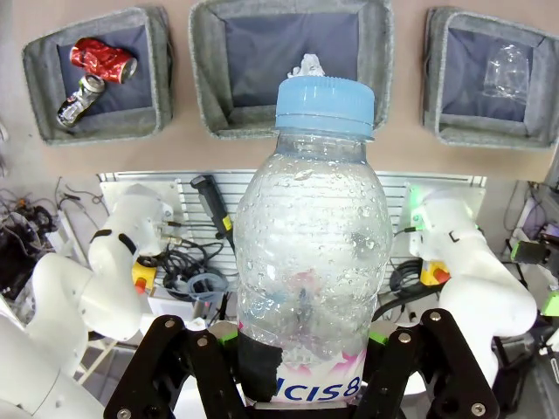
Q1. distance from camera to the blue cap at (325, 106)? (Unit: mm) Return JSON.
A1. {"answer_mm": 91}

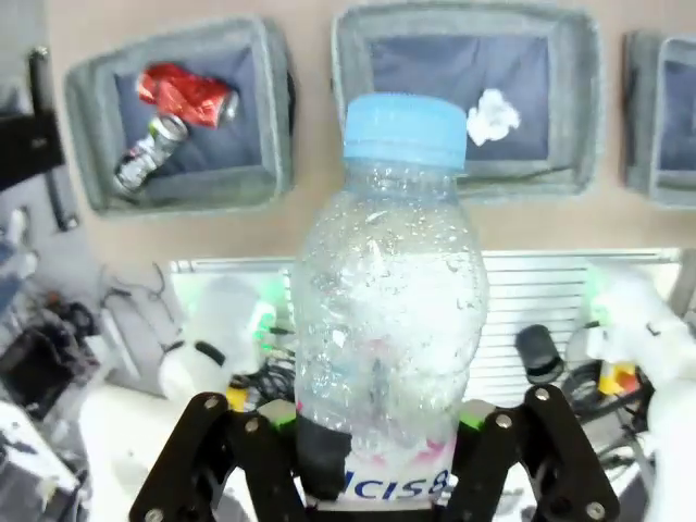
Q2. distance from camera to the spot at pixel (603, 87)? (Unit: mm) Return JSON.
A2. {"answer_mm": 328}

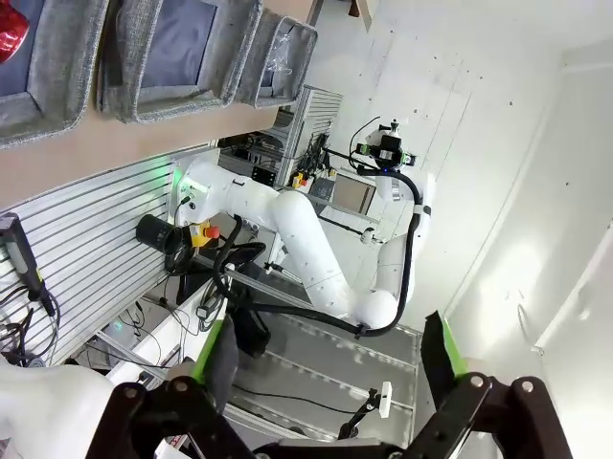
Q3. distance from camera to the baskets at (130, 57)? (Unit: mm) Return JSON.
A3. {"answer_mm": 337}

